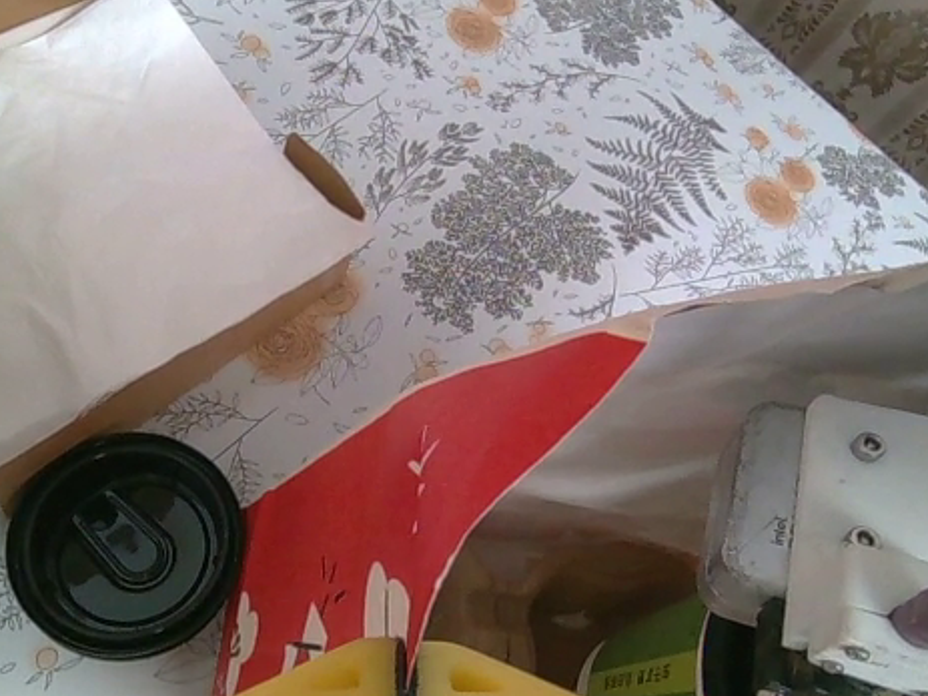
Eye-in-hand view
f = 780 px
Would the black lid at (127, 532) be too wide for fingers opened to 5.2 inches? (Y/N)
N

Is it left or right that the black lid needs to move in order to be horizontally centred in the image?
right

